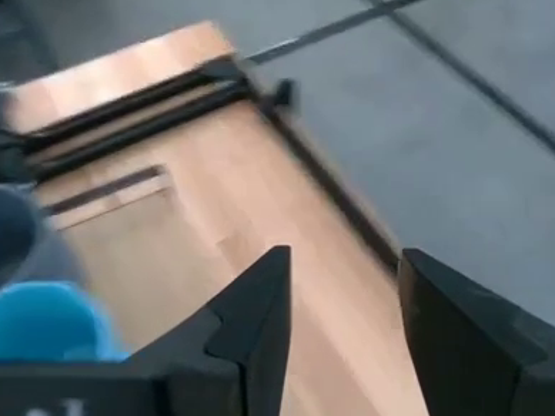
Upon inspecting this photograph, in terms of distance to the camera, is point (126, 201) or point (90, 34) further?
point (90, 34)

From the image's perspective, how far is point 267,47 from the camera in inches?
83.02

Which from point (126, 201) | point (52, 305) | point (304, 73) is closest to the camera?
point (52, 305)

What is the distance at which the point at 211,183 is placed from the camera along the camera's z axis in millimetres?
597

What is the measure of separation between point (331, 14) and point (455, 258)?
1384mm

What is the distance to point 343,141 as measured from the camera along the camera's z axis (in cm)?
179.7

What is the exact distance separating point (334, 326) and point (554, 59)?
2.207 metres

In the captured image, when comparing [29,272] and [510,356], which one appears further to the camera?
[29,272]

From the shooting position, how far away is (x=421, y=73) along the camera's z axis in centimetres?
202.9

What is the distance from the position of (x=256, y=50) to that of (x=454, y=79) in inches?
35.41

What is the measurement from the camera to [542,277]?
1483 millimetres

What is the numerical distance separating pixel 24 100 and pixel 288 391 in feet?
1.793

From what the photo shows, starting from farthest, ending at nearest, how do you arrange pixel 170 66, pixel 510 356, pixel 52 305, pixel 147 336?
pixel 170 66 → pixel 147 336 → pixel 52 305 → pixel 510 356

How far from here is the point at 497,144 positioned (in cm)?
179.8

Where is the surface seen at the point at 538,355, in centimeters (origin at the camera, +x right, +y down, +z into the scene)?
(3.6, 2.0, 6.2)

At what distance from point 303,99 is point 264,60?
292 millimetres

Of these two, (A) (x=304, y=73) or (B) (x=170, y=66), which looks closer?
(B) (x=170, y=66)

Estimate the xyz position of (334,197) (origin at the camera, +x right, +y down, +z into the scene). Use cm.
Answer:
(7.2, -1.4, 57.7)

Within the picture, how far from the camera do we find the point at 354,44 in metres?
2.130

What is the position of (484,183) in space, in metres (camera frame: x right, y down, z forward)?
(0.776, -0.094, 1.694)

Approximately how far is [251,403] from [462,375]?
0.033 m

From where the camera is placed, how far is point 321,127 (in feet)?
6.033

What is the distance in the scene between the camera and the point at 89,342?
0.310 metres
